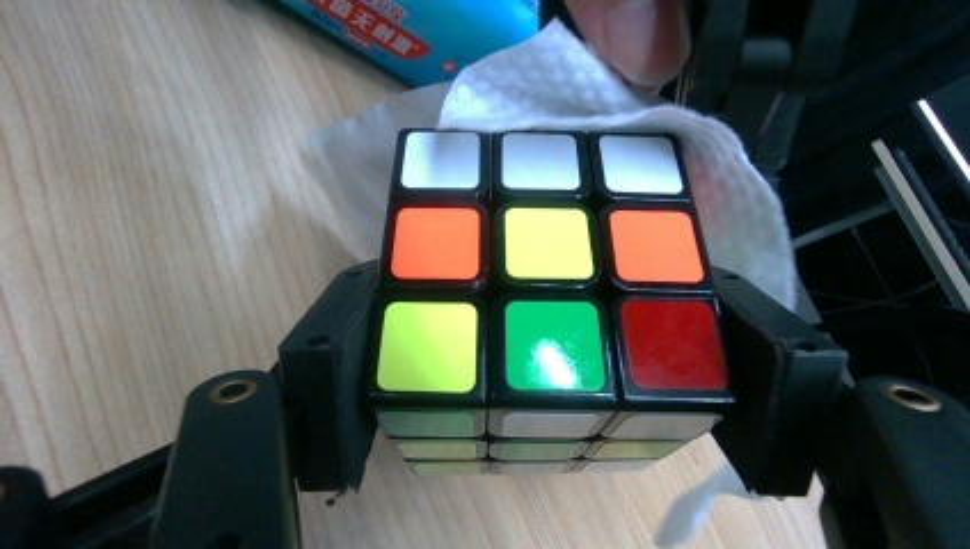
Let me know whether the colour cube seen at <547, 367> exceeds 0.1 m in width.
no
